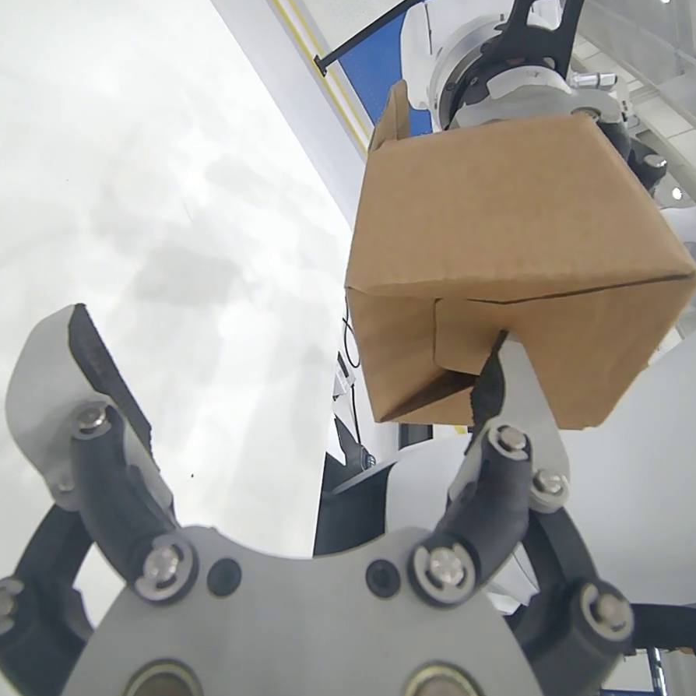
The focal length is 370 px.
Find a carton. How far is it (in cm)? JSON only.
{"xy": [509, 224], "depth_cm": 9.9}
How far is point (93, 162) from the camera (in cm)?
29.2
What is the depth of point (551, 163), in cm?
10.9
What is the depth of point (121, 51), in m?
0.345
